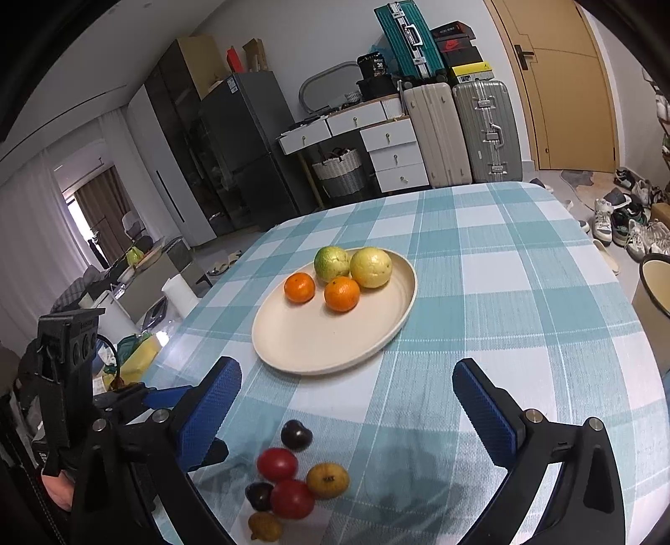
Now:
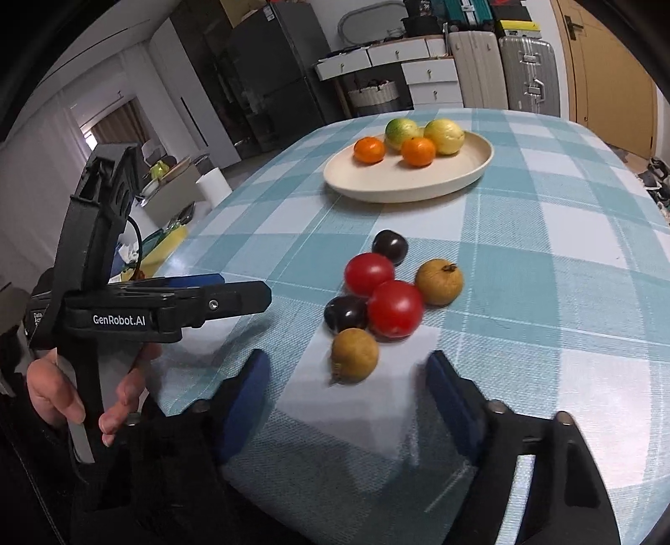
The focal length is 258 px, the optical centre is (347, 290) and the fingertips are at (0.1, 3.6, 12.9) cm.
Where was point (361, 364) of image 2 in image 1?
[267, 537]
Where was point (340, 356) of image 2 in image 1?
[253, 530]
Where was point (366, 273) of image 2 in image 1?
[273, 467]
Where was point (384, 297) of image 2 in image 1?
[283, 491]
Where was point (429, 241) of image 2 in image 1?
[337, 421]
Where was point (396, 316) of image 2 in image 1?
[291, 508]
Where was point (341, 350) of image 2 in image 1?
[253, 527]
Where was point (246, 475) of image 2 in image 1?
out of view
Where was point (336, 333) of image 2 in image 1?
[253, 509]
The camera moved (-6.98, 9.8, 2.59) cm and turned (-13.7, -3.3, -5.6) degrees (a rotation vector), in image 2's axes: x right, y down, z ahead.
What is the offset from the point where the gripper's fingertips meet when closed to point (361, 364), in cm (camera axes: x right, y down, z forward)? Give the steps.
In image 1: (267, 537)
Lens distortion: too large to triangulate
Depth by eye ≈ 12.4 cm
Right of the camera = (x − centre x) × depth / focal length = (361 − 347) × 12.4 / 258 = 0.7 cm
Down from the camera = (y − centre y) × depth / focal length = (364 − 290) × 12.4 / 258 = 3.6 cm
From the fingertips = (right, down, depth) − fingertips = (0.7, 3.6, 12.4) − (0.1, 3.6, 12.9) = (0.6, 0.0, -0.5) cm
Between the fingers? yes
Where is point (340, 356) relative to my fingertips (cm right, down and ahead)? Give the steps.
In image 1: (253, 530)
Lens distortion: too large to triangulate
Depth by eye ≈ 12.7 cm
Right of the camera = (x − centre x) × depth / focal length = (340 − 347) × 12.7 / 258 = -0.3 cm
Down from the camera = (y − centre y) × depth / focal length = (356 − 290) × 12.7 / 258 = 3.2 cm
From the fingertips = (right, down, depth) − fingertips = (-0.3, 3.2, 12.7) − (0.1, 3.6, 12.9) = (-0.4, -0.4, -0.2) cm
Between the fingers? yes
